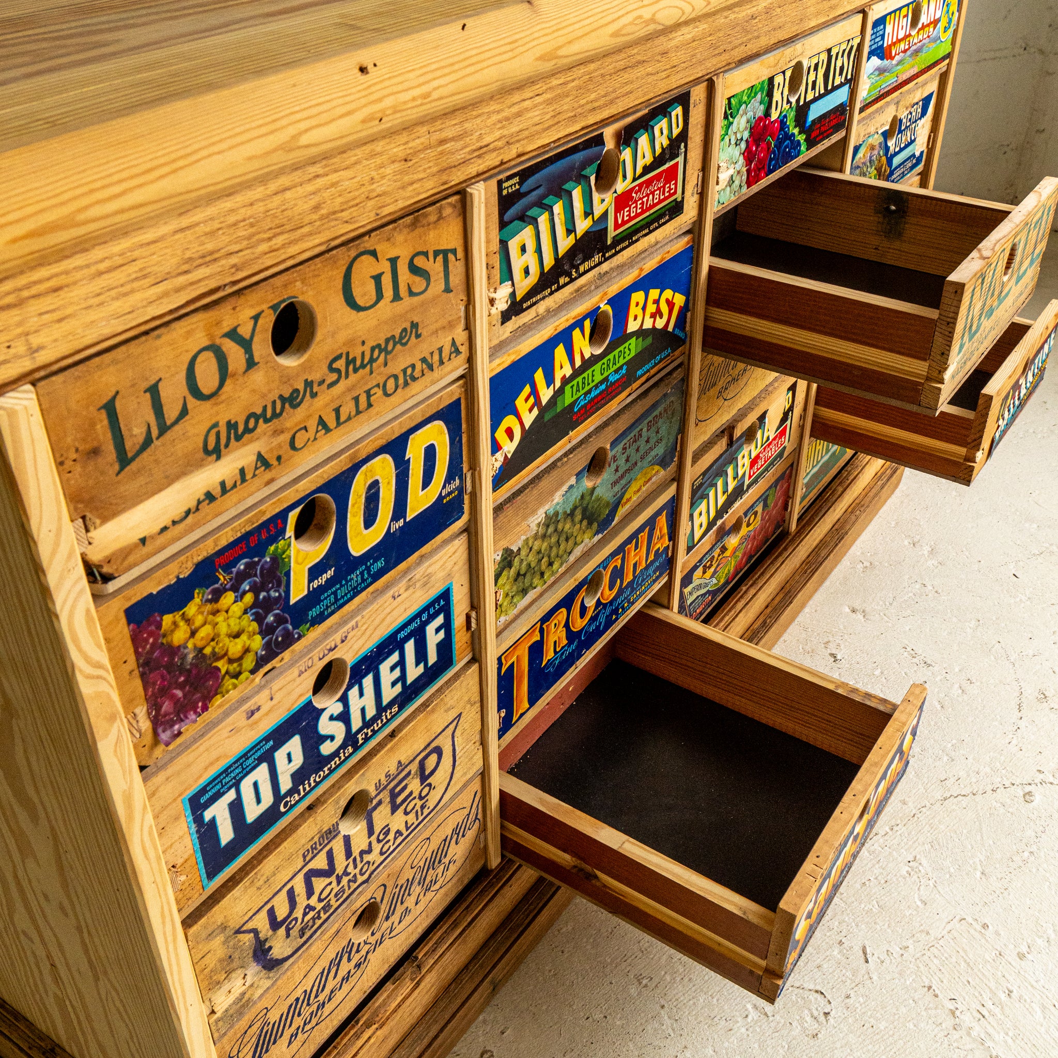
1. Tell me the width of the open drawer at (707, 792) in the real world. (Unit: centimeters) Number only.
37.5
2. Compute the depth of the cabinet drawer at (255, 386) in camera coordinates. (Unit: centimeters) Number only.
108.5
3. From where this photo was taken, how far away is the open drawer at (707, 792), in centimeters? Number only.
162.2
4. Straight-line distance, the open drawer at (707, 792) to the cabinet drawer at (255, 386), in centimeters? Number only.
72.7
